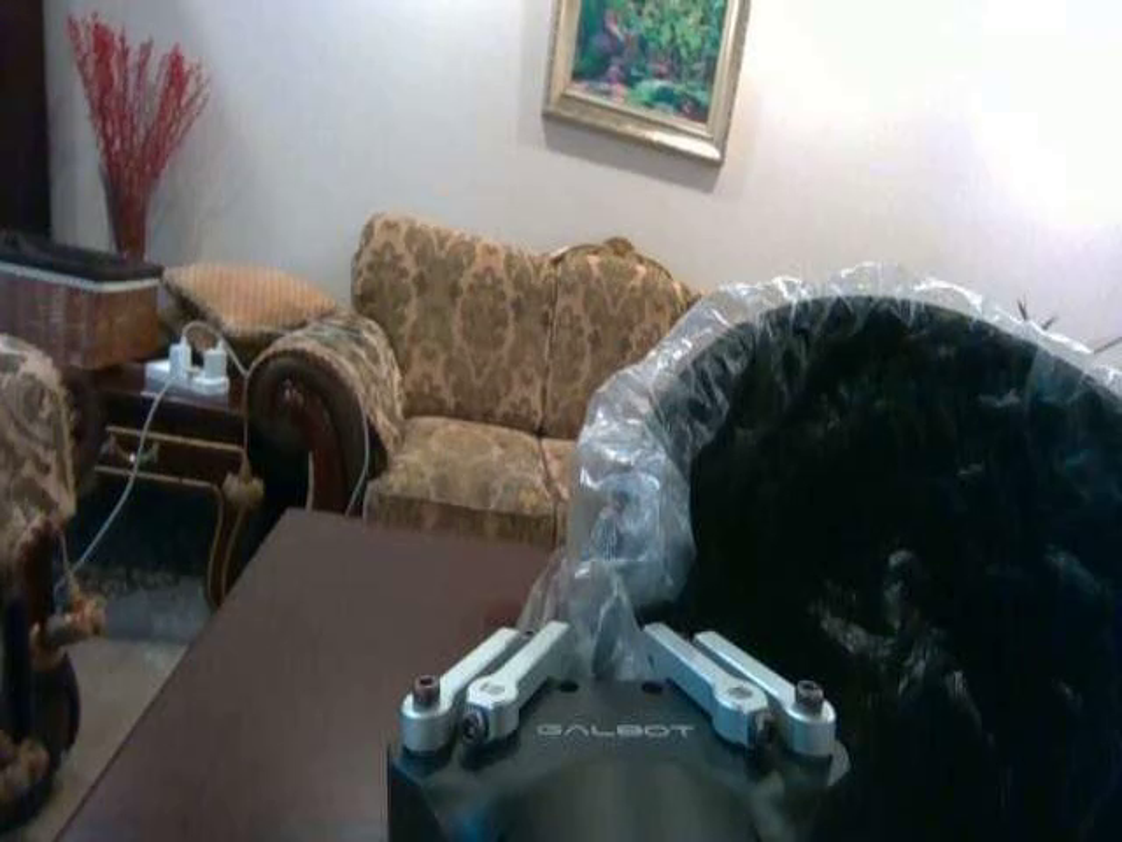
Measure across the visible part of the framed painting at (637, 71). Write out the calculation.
Physical span: about 79.0 cm
Edge pixels: (551, 62), (736, 82)
Span in pixels = sqrt((736 - 551)^2 + (82 - 62)^2) = 186 px
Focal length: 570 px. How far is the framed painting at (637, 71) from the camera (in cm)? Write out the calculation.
Distance from the camera = focal length * physical span / span in pixels = 570 * 79.0 / 186 = 242.1 cm
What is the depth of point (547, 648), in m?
0.148
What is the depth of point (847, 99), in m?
2.523
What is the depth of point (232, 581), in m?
1.641
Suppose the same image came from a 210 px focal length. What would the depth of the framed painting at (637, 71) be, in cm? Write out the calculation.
Distance from the camera = focal length * physical span / span in pixels = 210 * 79.0 / 186 = 89.2 cm
